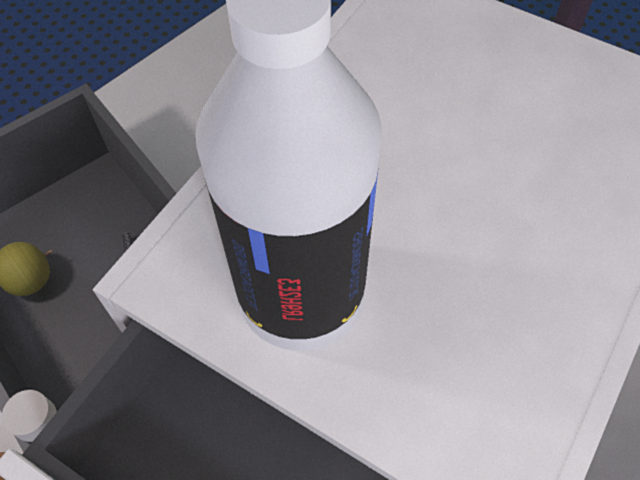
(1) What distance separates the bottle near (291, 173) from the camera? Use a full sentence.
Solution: The estimated depth of the bottle near (291, 173) from the camera is 0.220 meters.
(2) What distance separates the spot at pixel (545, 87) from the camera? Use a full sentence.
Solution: The estimated depth of the spot at pixel (545, 87) from the camera is 0.430 meters.
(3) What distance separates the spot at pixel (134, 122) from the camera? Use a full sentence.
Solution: The estimated depth of the spot at pixel (134, 122) from the camera is 0.957 meters.
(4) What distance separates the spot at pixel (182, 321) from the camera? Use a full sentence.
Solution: The estimated depth of the spot at pixel (182, 321) from the camera is 0.350 meters.
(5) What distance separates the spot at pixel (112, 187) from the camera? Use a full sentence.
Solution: The estimated depth of the spot at pixel (112, 187) from the camera is 0.897 meters.
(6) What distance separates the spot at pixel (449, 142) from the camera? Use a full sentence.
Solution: The estimated depth of the spot at pixel (449, 142) from the camera is 0.408 meters.
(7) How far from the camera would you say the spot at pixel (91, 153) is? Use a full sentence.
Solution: The distance from the camera to the spot at pixel (91, 153) is 0.907 meters.
